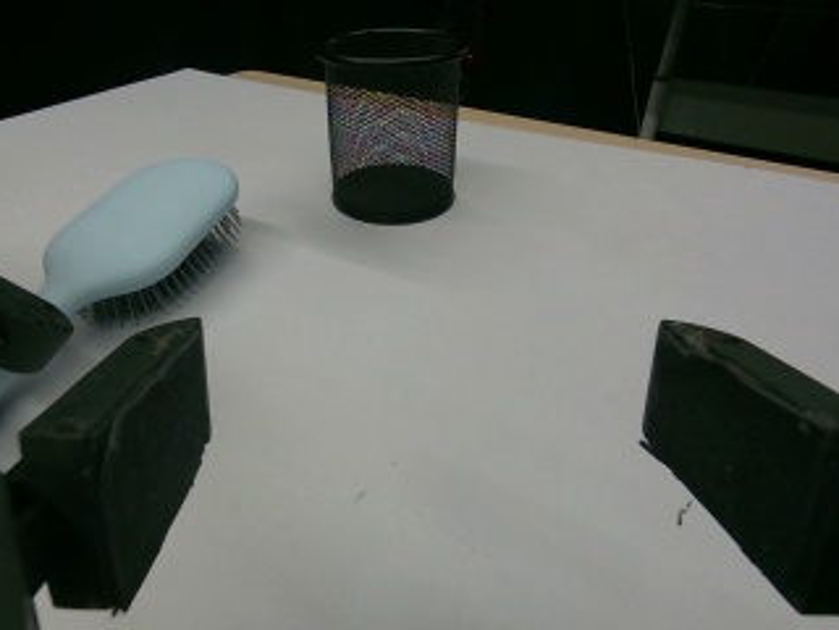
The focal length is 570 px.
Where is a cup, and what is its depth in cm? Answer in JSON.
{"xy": [391, 66], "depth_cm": 30.0}
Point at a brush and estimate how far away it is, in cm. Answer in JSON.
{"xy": [135, 250], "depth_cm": 26.5}
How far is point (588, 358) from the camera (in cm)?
25.5
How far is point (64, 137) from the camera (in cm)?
49.1
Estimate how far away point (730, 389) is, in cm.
7.8
